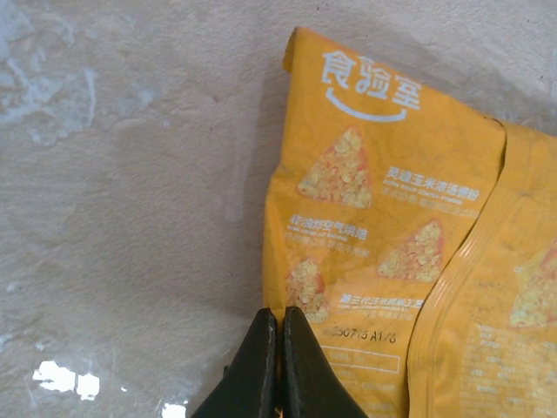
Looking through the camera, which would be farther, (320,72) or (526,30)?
(526,30)

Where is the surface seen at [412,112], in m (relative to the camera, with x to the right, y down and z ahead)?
(0.033, -0.023, 0.081)

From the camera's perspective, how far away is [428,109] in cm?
8.2

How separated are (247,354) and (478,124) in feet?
0.264

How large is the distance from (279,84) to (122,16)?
0.140ft

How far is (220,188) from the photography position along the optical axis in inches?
3.73

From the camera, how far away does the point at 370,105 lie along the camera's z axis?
0.079 meters

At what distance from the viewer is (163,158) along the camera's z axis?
9.0 cm

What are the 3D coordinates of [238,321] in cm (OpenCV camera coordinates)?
(-1.1, 3.5, 10.2)

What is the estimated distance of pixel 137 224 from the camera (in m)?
0.090

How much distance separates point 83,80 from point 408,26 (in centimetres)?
9.3

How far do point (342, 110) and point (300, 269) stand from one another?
0.136ft

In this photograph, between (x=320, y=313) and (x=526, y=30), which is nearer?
(x=320, y=313)

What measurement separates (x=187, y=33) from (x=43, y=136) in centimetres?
4.4

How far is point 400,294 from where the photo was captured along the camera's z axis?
98 mm

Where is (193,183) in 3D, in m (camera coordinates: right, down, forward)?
(-0.022, -0.006, 0.093)

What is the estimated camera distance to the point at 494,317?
111 millimetres

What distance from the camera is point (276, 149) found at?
97 mm

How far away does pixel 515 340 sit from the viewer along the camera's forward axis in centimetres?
11.5

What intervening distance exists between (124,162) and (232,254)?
0.126ft
